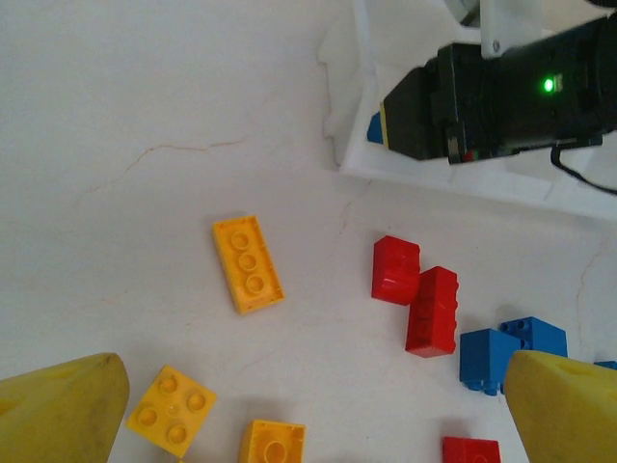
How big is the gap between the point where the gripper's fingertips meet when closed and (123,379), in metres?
0.049

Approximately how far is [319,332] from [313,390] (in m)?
0.038

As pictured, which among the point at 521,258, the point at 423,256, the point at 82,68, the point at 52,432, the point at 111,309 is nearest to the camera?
the point at 52,432

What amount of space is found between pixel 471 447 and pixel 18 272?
0.304 meters

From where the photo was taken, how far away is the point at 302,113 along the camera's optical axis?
0.342 metres

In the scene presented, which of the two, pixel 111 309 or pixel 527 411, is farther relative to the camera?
pixel 111 309

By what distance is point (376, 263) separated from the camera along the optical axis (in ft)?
0.992

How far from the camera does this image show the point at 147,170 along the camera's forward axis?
26.5 cm

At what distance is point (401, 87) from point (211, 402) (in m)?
0.220

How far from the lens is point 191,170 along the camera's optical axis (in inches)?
10.97

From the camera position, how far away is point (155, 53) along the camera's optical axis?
1.004 ft

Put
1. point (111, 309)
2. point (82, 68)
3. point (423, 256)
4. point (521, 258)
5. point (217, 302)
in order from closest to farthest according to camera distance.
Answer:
point (111, 309), point (217, 302), point (82, 68), point (423, 256), point (521, 258)

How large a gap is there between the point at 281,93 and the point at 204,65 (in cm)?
7.0

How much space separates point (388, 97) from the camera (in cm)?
26.2

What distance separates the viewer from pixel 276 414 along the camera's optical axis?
9.29 inches

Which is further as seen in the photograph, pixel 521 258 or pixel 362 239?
pixel 521 258

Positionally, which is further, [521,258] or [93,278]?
[521,258]

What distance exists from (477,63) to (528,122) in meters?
0.046

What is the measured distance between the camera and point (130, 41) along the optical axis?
0.301 meters

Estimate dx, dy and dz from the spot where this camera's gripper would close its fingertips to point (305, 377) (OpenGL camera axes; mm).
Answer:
(-4, -63, -158)

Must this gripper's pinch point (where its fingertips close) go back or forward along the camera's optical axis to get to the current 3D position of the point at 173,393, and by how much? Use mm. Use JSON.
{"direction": "forward", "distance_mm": 90}

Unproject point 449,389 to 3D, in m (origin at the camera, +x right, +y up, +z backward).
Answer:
(0.108, -0.122, -0.290)

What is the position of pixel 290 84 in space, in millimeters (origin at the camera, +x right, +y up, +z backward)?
(-17, 136, -350)

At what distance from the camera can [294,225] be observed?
29.5 cm

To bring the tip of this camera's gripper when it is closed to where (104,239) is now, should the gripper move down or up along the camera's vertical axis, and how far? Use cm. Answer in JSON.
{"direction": "up", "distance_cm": 2.9}

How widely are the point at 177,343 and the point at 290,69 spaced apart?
26.3 centimetres

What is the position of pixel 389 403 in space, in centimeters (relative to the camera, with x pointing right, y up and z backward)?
(5.7, -12.2, -26.7)
